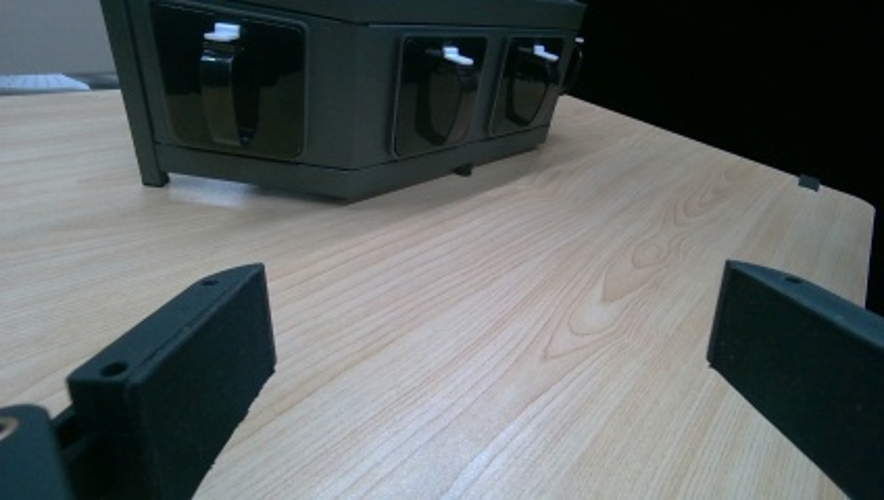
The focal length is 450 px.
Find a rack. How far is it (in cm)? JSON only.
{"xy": [342, 94], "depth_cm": 28.3}
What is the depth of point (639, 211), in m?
0.403
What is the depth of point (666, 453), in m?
0.197
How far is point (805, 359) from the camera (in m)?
0.076
